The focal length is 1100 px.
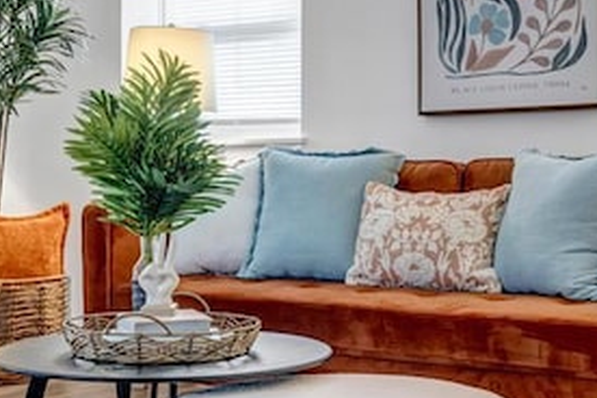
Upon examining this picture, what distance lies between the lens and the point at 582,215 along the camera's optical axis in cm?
313

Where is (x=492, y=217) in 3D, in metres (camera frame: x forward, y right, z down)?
(3.35, 0.59, 0.06)

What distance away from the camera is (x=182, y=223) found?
2241mm

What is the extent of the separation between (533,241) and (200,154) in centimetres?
135

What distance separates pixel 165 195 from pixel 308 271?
1489mm

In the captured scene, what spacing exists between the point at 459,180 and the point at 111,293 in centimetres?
123

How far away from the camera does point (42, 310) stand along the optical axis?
4.35 m

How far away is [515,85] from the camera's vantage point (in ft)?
12.6

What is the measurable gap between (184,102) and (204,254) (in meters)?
1.72

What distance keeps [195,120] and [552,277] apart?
54.2 inches

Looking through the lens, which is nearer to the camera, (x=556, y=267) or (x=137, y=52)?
(x=556, y=267)

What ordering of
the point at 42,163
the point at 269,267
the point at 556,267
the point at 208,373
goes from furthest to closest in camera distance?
the point at 42,163 > the point at 269,267 > the point at 556,267 > the point at 208,373

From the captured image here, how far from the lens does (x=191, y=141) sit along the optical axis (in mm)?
2159

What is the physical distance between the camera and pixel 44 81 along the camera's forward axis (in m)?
5.04

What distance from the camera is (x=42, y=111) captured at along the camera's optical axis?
201 inches

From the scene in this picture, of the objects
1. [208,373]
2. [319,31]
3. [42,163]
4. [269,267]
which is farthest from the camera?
[42,163]

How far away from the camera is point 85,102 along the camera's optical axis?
89.9 inches

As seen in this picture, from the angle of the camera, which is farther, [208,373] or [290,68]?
[290,68]

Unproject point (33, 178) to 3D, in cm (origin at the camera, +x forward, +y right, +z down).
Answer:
(514, -124, -10)

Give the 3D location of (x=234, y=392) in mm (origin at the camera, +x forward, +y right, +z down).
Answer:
(2023, -118, 357)

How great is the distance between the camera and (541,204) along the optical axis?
3207 mm

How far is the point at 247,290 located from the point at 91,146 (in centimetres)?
130

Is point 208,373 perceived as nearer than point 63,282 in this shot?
Yes
